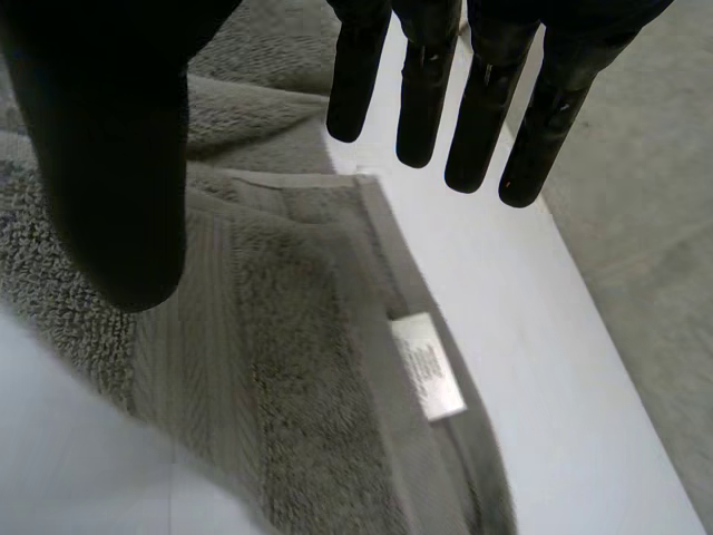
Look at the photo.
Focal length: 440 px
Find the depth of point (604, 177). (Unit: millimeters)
603 mm.
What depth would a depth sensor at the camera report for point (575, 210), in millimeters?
623 mm.
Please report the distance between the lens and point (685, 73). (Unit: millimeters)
556 mm.
